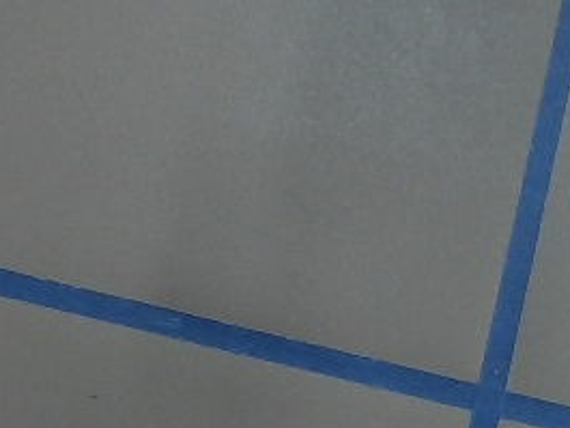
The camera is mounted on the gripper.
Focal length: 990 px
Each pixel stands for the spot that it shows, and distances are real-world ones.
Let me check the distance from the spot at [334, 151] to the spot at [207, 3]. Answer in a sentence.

In the real scene, the spot at [334, 151] and the spot at [207, 3] are separated by 7.7 cm, point to point.

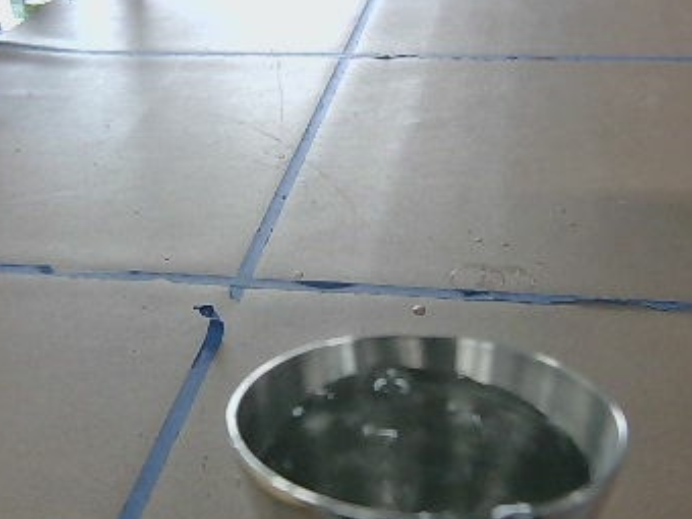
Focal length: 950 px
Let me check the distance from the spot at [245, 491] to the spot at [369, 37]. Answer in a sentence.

In the real scene, the spot at [245, 491] and the spot at [369, 37] are separated by 63.1 cm, point to point.

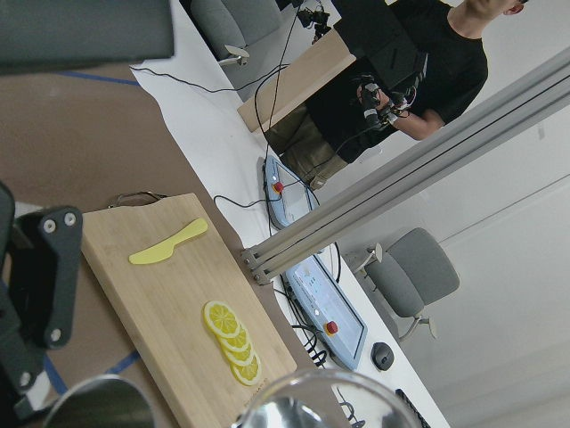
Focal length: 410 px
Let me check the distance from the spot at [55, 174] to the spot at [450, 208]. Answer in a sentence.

In the real scene, the spot at [55, 174] and the spot at [450, 208] are separated by 228.1 cm, point to point.

